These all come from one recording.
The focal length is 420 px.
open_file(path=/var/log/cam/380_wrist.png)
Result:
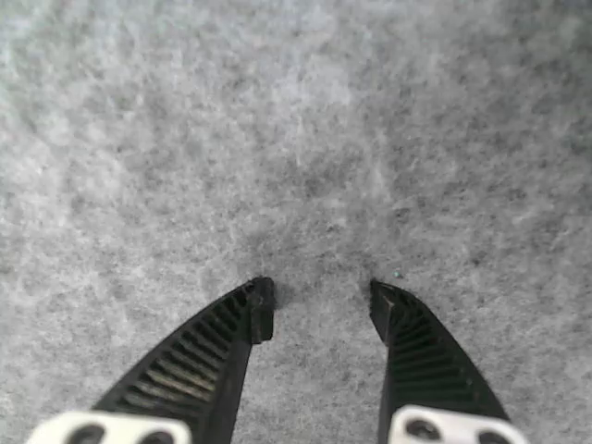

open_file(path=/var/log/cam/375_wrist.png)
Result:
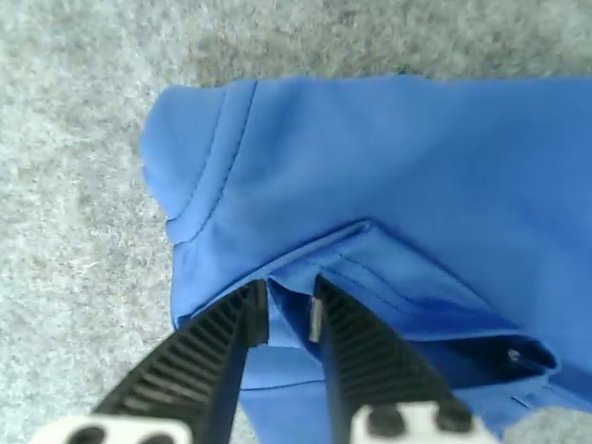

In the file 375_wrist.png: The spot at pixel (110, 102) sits 13.4 cm from the camera.
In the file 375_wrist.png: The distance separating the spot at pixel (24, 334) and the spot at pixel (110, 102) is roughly 10.7 cm.
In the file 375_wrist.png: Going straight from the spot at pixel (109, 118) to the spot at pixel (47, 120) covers 2.0 cm.
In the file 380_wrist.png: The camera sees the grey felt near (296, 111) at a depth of 9.8 cm.
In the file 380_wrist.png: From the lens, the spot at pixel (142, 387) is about 8.0 cm away.
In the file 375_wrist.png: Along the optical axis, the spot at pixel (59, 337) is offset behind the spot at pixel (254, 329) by 5.3 cm.
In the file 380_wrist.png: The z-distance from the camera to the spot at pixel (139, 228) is 11.2 cm.
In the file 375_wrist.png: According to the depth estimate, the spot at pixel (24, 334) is 17.2 cm from the camera.
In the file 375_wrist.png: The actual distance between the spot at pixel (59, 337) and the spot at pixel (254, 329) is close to 10.3 cm.
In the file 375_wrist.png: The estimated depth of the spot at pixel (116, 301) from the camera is 16.6 cm.
